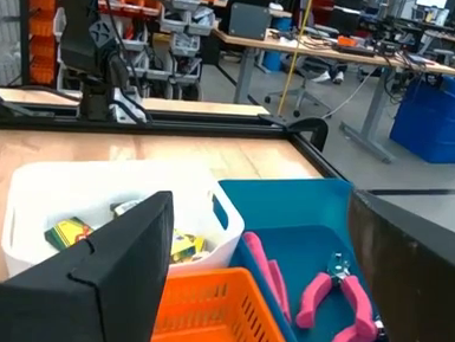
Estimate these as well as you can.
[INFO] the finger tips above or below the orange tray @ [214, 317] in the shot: above
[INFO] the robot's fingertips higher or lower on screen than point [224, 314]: higher
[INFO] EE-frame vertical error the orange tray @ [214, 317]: down 20.2 cm
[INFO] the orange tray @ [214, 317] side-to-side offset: left 1.7 cm
